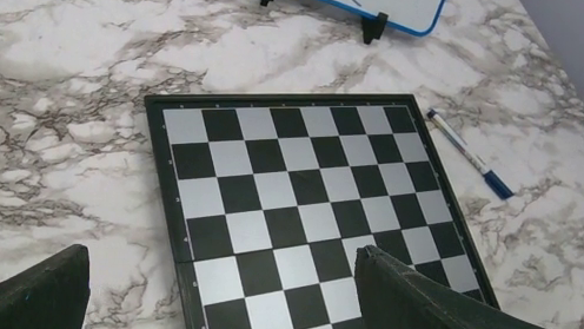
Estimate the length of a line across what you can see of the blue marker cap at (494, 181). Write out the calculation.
Real size ≈ 3.9 cm
Edge pixels: (486, 173), (508, 197)
Size in pixels = √((508 − 486)² + (197 − 173)²) = 33 px
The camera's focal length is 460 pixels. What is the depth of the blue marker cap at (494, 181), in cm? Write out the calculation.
Distance from the camera = focal length × real size ÷ size in pixels = 460 × 3.9 ÷ 33 = 54.4 cm
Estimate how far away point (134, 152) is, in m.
0.417
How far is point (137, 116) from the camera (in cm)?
43.3
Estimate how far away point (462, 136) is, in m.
0.575
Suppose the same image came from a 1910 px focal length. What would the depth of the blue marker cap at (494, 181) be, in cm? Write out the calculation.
Distance from the camera = focal length × real size ÷ size in pixels = 1910 × 3.9 ÷ 33 = 225.7 cm
